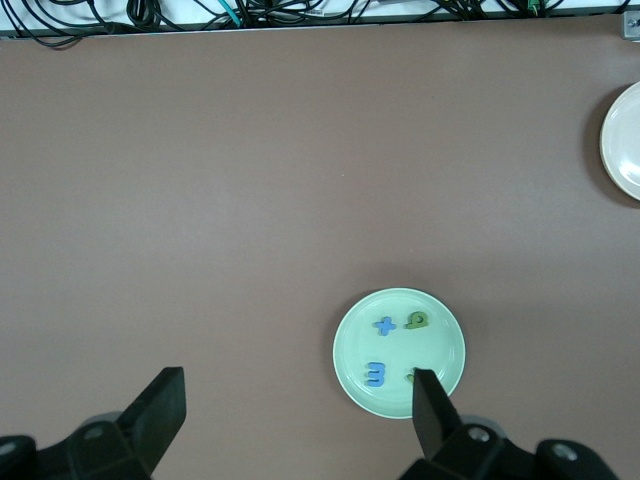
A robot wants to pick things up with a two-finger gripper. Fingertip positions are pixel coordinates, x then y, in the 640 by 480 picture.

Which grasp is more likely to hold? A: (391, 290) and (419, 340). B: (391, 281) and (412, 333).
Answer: B

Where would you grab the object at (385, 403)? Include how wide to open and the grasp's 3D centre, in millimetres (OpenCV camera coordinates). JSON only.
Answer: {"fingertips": [[384, 283], [410, 333]], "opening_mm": 90, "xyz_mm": [117, 101, 611]}

